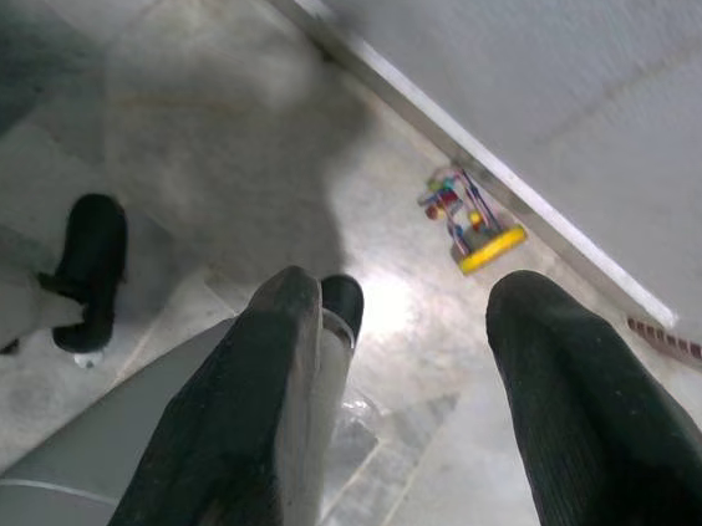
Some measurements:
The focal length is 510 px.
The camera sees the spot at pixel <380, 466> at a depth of 66.7 cm.
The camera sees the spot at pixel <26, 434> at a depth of 66.0 cm.
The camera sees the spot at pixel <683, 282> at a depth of 42.5 cm.
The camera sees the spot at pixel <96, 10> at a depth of 61.8 cm.
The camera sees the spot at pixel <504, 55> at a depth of 30.9 cm.
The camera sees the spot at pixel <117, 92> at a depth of 62.5 cm.
